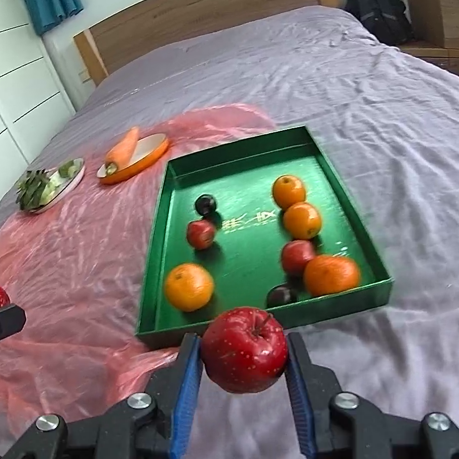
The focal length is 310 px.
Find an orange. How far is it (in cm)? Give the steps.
Position in the image: (187, 285)
Edge pixels: (171, 270), (205, 304)
Size in the image = √((205 − 171)² + (304 − 270)²) = 48 px
Real size ≈ 4.4 cm
Depth = focal length × real size ÷ size in the image = 310 × 4.4 ÷ 48 = 28.4 cm
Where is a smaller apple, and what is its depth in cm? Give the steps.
Position in the image: (297, 253)
Edge pixels: (284, 271), (307, 240)
Size in the image = √((307 − 284)² + (271 − 240)²) = 39 px
Real size ≈ 3.4 cm
Depth = focal length × real size ÷ size in the image = 310 × 3.4 ÷ 39 = 27.0 cm
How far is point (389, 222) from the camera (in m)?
0.29
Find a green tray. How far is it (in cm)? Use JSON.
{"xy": [238, 173], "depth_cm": 43.7}
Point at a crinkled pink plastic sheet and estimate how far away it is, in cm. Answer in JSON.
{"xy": [72, 262], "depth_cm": 41.6}
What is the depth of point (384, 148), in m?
0.38
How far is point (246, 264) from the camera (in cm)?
31.5
